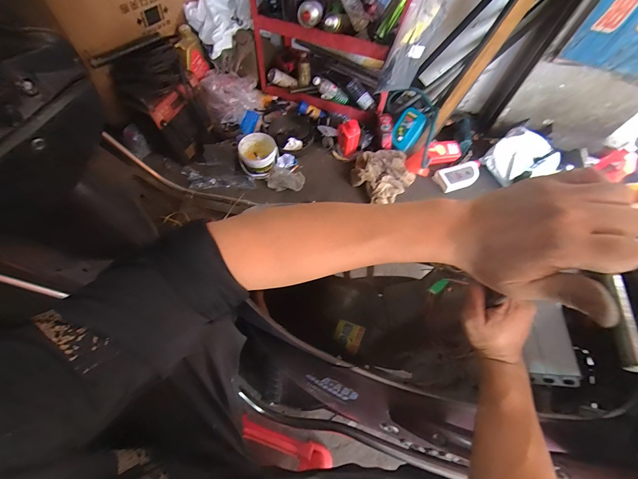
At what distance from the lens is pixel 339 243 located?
257 mm

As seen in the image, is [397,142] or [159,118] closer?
[159,118]

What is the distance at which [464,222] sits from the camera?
0.798ft

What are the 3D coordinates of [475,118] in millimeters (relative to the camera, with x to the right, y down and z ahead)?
(876, -676, 1617)

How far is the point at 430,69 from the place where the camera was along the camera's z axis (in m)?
1.43

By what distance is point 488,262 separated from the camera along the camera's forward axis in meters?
0.23

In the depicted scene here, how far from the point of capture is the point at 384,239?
253 millimetres

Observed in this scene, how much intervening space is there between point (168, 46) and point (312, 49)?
29.22 inches

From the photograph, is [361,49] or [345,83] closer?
[361,49]

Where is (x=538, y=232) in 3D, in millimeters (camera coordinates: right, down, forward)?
(156, -5, 206)

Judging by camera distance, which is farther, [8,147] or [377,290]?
[377,290]

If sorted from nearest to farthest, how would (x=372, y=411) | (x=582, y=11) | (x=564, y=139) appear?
(x=372, y=411) → (x=582, y=11) → (x=564, y=139)

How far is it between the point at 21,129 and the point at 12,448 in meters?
0.55

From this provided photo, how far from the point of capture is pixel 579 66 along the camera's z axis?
1193mm

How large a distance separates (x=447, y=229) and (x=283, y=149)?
4.080 ft

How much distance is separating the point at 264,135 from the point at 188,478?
1251 millimetres

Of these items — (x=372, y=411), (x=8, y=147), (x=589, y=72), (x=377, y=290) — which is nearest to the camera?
(x=372, y=411)

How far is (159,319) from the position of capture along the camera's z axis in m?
0.22

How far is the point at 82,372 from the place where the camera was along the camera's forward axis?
19.1cm

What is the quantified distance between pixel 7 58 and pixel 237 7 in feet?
3.22

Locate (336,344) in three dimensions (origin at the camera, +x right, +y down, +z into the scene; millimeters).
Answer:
(50, 295, 810)

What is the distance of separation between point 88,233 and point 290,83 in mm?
1118

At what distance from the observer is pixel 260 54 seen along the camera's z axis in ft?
4.48
